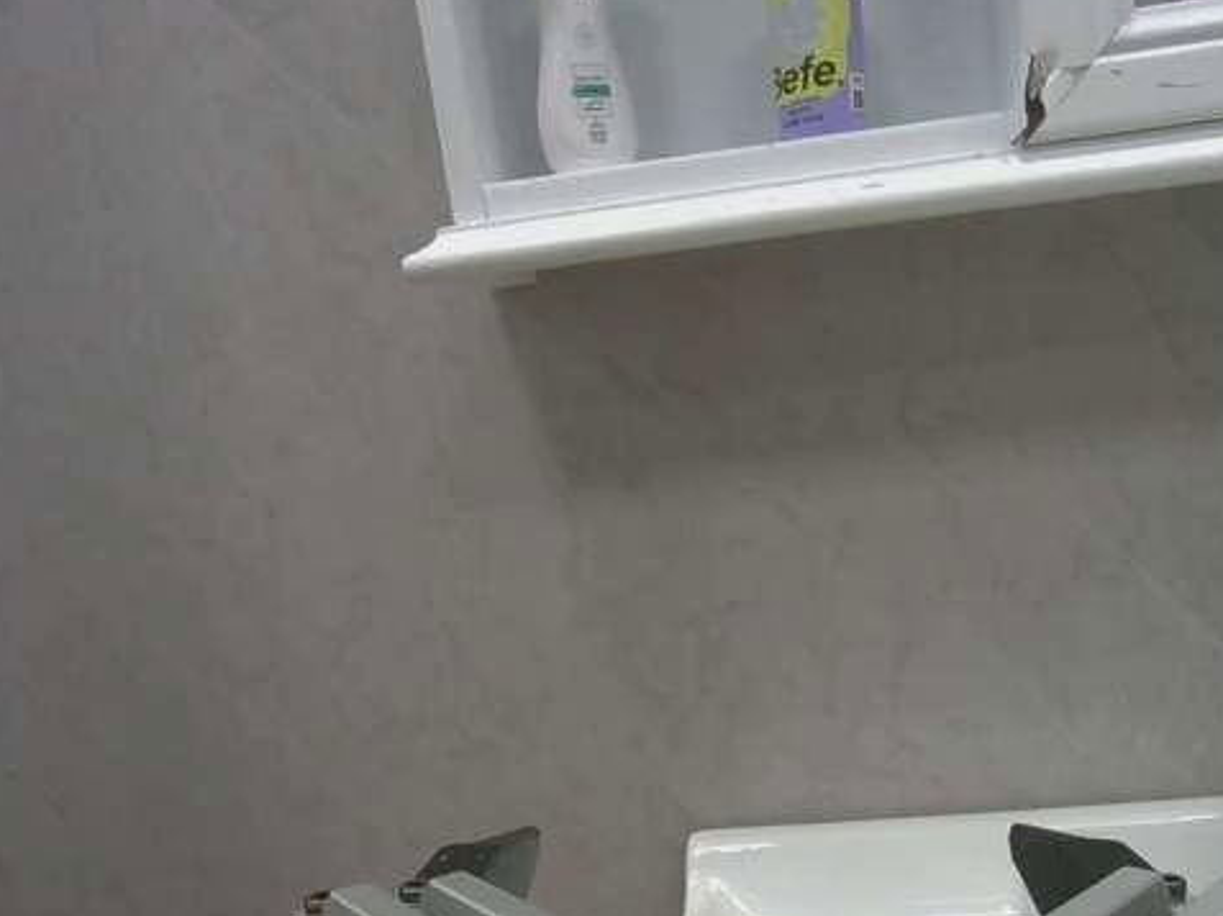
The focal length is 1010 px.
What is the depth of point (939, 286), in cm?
57.5
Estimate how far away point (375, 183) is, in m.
0.594
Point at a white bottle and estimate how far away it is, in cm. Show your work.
Position in the image: (585, 111)
Opposite edges: (540, 78), (622, 75)
Apparent span = sqrt((622 - 540)**2 + (78 - 75)**2) = 82 px
Physical span ~ 4.1 cm
Depth = focal length * physical span / apparent span = 1010 * 4.1 / 82 = 50.5 cm
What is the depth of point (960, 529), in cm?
61.3
